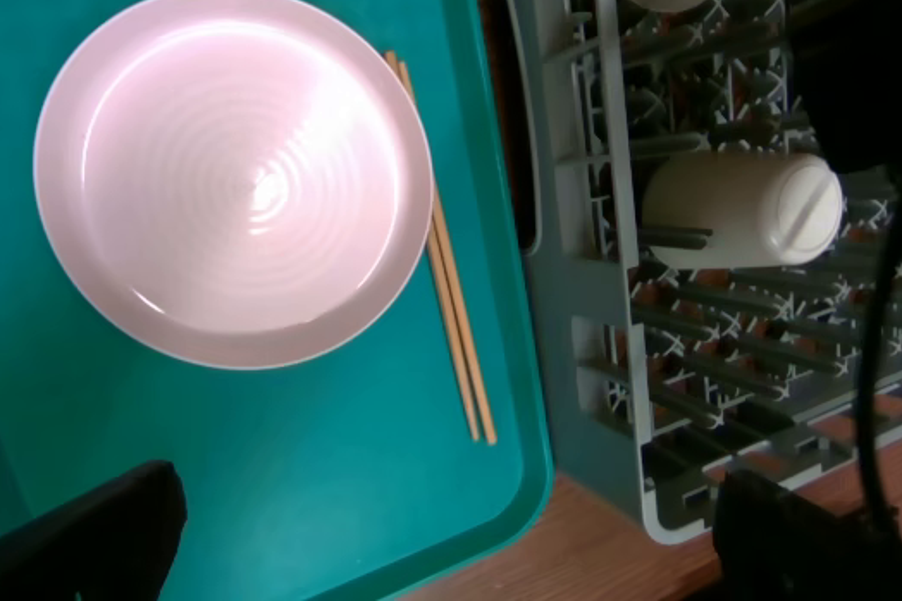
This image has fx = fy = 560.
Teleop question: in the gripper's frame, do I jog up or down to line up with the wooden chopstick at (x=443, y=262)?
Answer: down
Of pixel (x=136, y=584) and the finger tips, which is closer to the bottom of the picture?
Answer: Pixel (x=136, y=584).
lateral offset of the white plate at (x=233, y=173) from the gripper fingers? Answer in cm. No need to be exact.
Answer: left: 11
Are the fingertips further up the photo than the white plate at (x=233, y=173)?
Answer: No.
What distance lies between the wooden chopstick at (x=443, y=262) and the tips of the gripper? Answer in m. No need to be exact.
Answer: 0.25
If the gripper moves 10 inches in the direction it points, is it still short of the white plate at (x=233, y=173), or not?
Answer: No.
